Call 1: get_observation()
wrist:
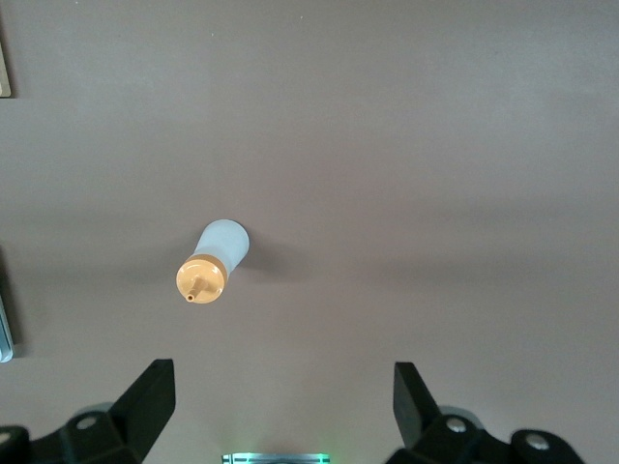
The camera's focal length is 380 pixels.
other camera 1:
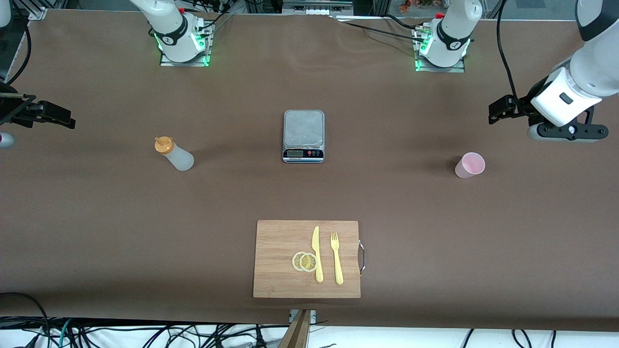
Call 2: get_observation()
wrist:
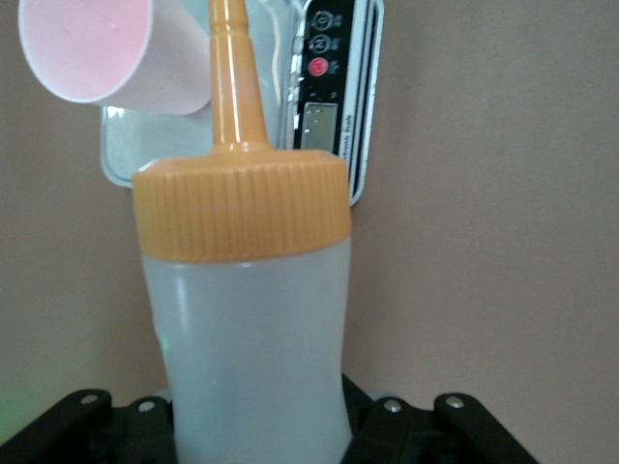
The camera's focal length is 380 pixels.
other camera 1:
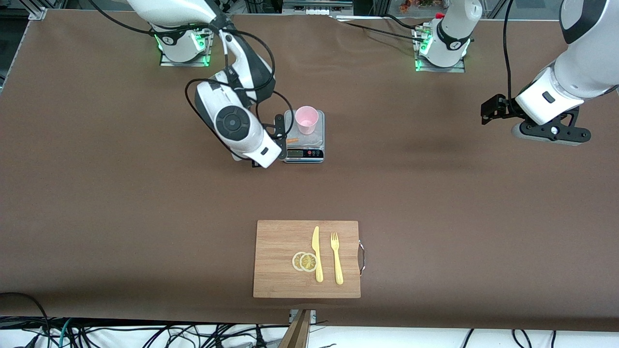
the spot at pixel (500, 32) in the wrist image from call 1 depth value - 49.0 cm
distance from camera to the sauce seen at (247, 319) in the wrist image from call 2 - 7.3 cm
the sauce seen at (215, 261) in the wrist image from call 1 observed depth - 41.8 cm
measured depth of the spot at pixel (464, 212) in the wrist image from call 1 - 55.6 cm
